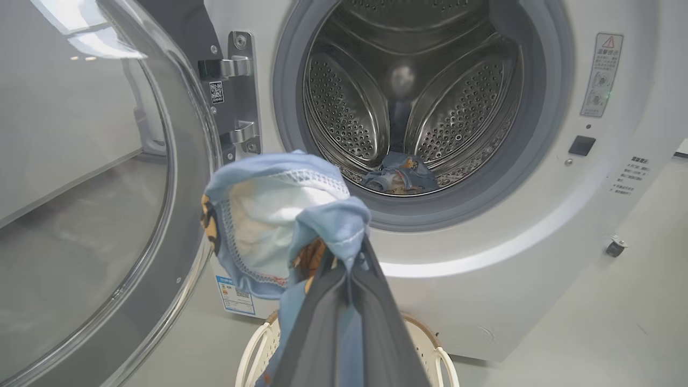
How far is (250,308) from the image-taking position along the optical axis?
48.2 centimetres

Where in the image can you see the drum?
[457,108]

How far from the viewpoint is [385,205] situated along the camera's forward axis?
15.13 inches

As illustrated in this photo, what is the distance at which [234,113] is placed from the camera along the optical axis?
310mm

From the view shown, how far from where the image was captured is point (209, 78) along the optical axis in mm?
264

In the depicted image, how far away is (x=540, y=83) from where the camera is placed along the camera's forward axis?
27.2 cm

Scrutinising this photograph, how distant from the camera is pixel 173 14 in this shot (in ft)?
0.694

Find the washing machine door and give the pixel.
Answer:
(107,215)

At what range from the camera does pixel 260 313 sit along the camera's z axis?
0.491m

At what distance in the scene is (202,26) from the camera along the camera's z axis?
0.783ft
